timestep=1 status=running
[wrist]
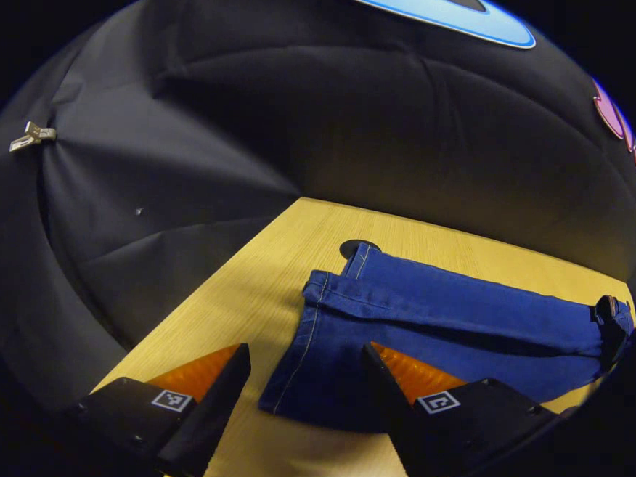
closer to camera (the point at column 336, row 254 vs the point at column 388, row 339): point at column 388, row 339
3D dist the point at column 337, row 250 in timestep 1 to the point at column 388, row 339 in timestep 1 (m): 0.161
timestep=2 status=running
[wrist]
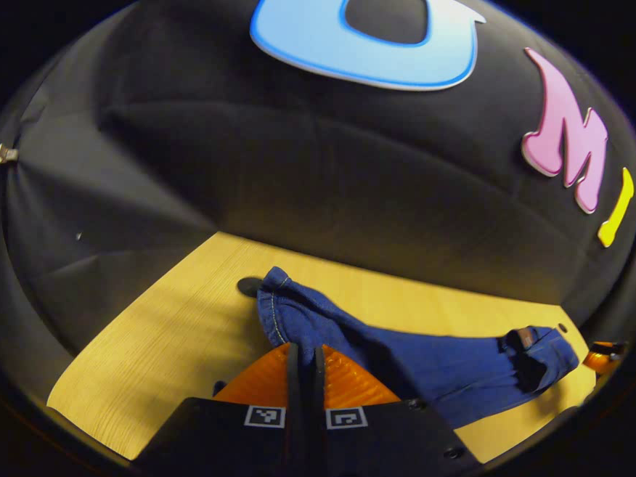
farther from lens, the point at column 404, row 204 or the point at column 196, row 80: point at column 404, row 204
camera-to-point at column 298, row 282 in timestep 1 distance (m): 0.272
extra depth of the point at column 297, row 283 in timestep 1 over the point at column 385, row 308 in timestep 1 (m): 0.041
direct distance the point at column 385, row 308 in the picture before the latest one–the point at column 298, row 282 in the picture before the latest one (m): 0.108
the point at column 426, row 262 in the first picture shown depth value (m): 0.311
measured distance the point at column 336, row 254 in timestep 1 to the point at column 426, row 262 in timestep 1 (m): 0.134
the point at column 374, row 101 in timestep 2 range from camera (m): 0.210
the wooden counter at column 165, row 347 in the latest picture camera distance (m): 0.223
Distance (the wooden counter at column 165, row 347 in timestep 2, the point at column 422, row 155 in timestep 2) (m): 0.430
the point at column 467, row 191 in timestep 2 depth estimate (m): 0.274
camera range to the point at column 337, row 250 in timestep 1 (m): 0.325
